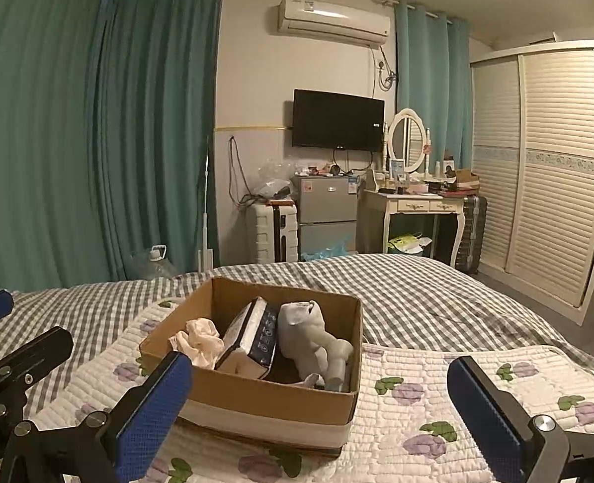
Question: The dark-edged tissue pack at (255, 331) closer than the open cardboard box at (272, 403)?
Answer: no

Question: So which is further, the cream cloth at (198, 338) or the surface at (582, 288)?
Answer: the surface at (582, 288)

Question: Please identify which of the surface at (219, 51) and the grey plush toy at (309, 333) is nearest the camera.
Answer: the grey plush toy at (309, 333)

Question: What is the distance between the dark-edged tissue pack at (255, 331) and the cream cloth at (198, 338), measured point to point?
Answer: roughly 6.9 centimetres

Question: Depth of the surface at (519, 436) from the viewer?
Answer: roughly 5.1 centimetres

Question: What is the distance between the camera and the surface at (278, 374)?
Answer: roughly 38.4 centimetres

